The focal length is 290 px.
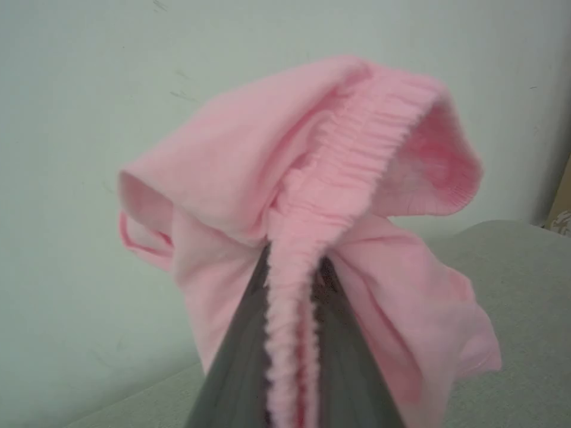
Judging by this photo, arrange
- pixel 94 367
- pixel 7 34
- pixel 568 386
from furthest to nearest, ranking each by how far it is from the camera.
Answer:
pixel 94 367 → pixel 7 34 → pixel 568 386

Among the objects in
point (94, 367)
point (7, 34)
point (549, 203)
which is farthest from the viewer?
point (549, 203)

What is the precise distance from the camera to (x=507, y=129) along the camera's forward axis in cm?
67.0

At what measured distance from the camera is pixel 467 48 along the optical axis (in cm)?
52.9

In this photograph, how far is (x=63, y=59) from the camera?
1.056 feet

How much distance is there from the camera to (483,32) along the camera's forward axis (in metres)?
0.531

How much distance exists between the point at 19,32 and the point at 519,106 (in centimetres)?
90.7

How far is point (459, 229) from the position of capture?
72.2 cm

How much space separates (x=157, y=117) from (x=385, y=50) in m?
0.362

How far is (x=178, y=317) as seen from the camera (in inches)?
19.36

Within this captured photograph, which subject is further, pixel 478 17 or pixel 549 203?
pixel 549 203

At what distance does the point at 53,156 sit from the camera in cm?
34.8

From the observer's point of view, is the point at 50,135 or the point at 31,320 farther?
the point at 31,320

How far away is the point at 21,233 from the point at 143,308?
0.190 m

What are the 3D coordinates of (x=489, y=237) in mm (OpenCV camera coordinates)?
(402, 46, 541)

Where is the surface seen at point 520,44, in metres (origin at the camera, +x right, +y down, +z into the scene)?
(0.499, -0.364, 0.581)

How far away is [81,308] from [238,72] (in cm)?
39.9

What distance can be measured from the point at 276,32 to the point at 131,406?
506 millimetres

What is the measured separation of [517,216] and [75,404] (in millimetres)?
1175

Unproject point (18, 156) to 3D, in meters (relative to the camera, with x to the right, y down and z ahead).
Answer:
(-0.299, -0.064, 0.334)

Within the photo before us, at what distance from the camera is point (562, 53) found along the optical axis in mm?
649

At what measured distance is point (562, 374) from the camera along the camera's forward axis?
278 mm

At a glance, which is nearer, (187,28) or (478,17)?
(187,28)
